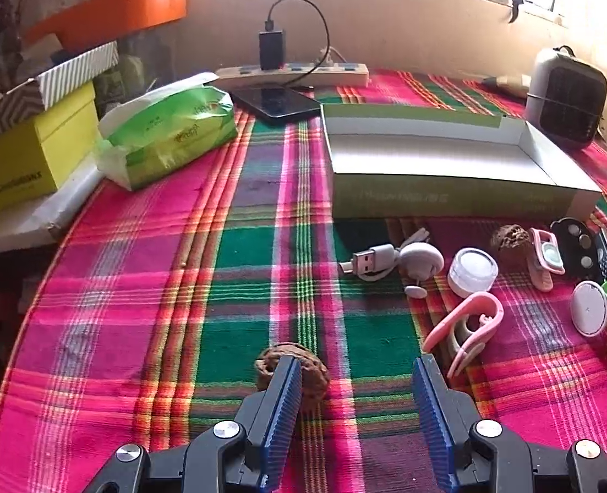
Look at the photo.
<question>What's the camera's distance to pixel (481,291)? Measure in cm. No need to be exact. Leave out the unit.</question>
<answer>17</answer>
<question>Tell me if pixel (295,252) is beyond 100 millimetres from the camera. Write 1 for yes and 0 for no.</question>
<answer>1</answer>
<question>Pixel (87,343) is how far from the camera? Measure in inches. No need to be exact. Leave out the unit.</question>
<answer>7</answer>
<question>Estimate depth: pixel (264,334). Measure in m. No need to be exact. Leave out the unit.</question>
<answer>0.17</answer>
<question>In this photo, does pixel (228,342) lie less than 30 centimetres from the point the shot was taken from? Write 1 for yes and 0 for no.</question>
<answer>1</answer>
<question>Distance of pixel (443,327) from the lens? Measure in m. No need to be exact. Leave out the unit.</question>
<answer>0.15</answer>
